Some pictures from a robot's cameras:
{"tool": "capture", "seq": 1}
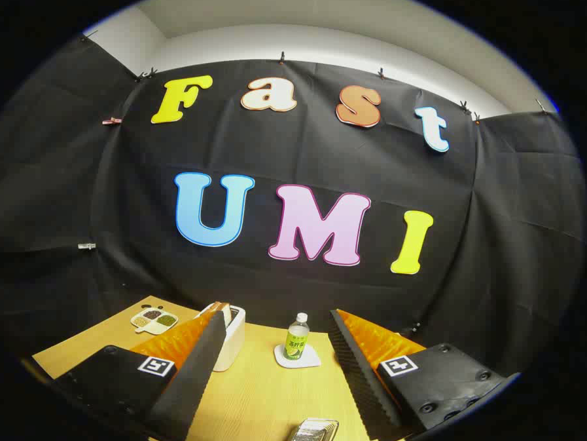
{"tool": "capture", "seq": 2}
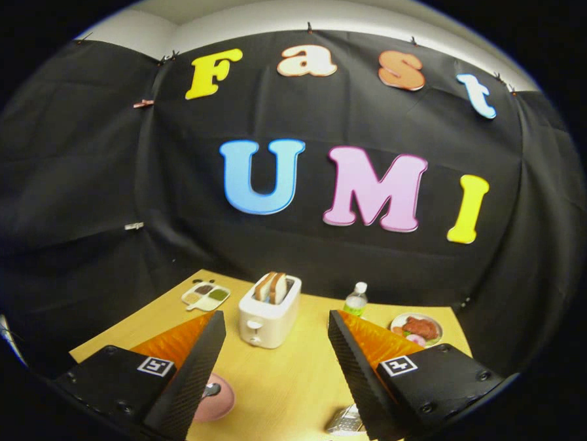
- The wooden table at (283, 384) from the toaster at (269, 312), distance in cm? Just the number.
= 22.4
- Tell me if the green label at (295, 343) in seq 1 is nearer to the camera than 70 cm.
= yes
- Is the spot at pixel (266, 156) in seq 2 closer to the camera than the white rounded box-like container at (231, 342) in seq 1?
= no
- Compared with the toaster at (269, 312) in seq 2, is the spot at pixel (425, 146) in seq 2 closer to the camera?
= no
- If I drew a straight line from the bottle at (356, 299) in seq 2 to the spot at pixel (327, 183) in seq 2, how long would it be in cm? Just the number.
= 47.0
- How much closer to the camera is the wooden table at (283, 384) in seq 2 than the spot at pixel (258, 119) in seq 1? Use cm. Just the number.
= 45.1
